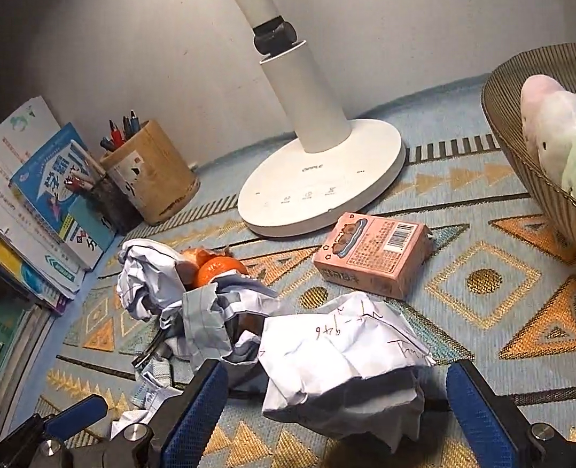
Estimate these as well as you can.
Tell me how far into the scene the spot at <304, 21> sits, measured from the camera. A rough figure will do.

The distance from the camera to the spot at <304, 21> is 287 mm.

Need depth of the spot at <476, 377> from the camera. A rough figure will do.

Along the camera's viewing axis, the spot at <476, 377> is 84 mm out.

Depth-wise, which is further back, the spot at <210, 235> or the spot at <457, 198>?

Of the spot at <210, 235> and the spot at <457, 198>, the more distant from the viewpoint is the spot at <210, 235>.

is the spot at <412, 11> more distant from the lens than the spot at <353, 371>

yes

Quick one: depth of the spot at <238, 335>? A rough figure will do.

As far as I can tell, the spot at <238, 335> is 160 mm from the camera.

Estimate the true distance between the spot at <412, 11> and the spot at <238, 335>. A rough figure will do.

Going straight from the spot at <412, 11> to the spot at <238, 335> covers 312 mm.

